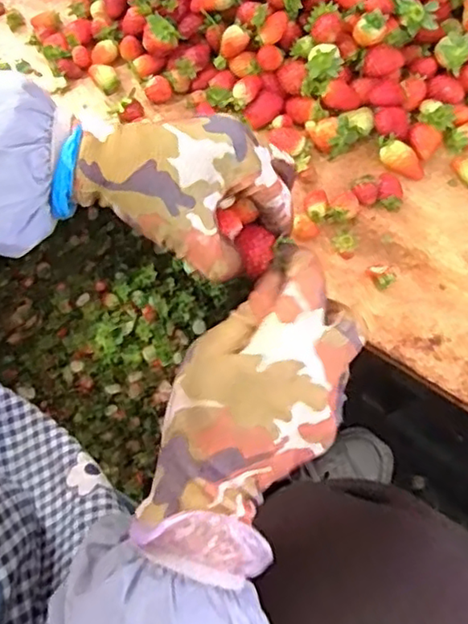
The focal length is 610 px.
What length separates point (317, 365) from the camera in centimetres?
31.7

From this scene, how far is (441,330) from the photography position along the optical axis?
474 mm

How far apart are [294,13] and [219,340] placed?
0.331 metres

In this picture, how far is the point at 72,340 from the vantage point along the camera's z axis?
2.282ft

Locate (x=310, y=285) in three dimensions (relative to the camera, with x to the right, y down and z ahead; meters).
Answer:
(0.037, -0.017, 0.320)

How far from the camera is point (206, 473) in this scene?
1.026 feet

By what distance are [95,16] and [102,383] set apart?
1.277ft

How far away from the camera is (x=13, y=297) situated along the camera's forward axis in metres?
0.752

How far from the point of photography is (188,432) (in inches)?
12.37

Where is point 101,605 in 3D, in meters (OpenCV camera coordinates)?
(-0.057, 0.114, 0.288)

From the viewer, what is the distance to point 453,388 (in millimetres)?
464

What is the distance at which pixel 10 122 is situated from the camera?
0.274 m

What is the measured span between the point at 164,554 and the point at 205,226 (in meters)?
0.149

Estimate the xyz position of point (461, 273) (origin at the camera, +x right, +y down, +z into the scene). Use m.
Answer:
(0.167, -0.035, 0.489)

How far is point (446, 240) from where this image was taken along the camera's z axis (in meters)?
0.498

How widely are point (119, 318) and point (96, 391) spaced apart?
0.079 m

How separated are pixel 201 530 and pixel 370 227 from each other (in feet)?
0.900
